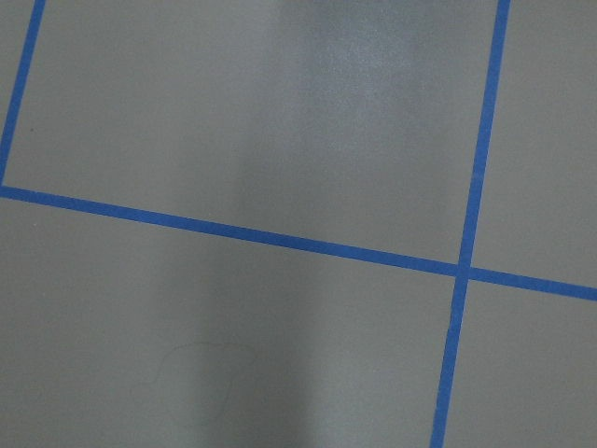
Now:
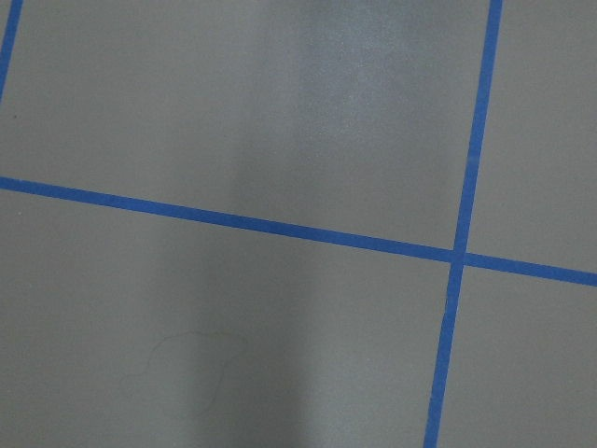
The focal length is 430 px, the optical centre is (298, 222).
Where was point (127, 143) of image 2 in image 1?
[140, 157]
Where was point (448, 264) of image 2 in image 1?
[452, 278]
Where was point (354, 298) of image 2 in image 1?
[361, 310]
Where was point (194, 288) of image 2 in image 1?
[204, 299]
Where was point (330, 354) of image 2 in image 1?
[337, 365]
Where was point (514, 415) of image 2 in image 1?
[517, 428]
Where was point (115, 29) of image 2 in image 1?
[130, 46]
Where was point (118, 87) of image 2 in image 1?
[133, 102]
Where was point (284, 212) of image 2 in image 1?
[293, 225]
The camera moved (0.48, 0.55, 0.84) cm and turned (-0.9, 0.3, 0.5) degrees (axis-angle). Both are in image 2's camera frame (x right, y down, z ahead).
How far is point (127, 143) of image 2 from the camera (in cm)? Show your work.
Match in image 1: (140, 157)
Lens distortion: small
Corrected for the turn = (140, 157) rotated by (0.9, -0.3, -0.5) degrees = (136, 151)
Parallax in x = 136 − 127 = 9 px, too small to triangulate
Estimated depth ≈ 35.8 cm
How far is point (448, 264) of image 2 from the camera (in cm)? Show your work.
Match in image 1: (452, 278)
Lens distortion: small
Corrected for the turn = (452, 278) rotated by (0.9, -0.3, -0.5) degrees = (450, 270)
Parallax in y = 270 − 264 = 6 px, too small to triangulate
Estimated depth ≈ 34.3 cm
